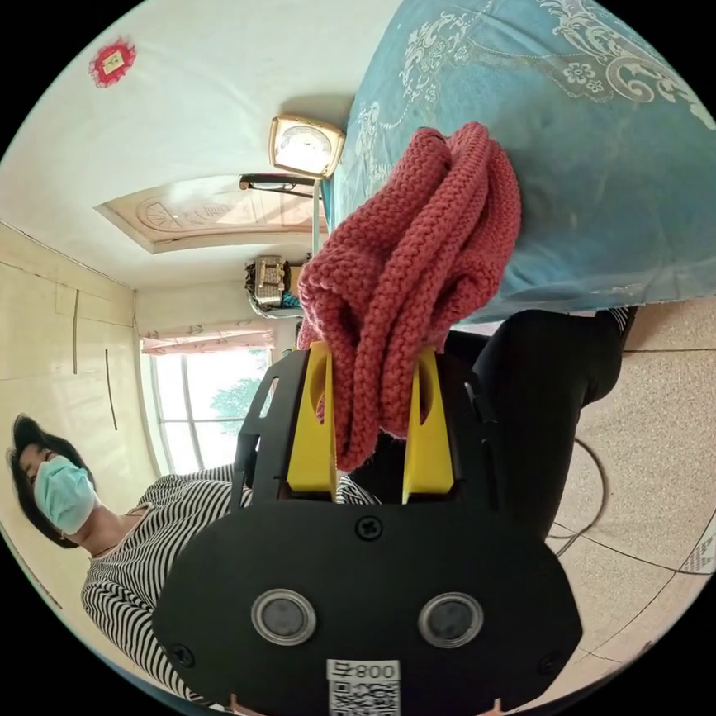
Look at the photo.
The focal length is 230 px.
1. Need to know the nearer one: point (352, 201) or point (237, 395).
point (352, 201)
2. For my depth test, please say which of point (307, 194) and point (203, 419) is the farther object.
point (203, 419)
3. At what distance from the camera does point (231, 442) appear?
3.26 meters
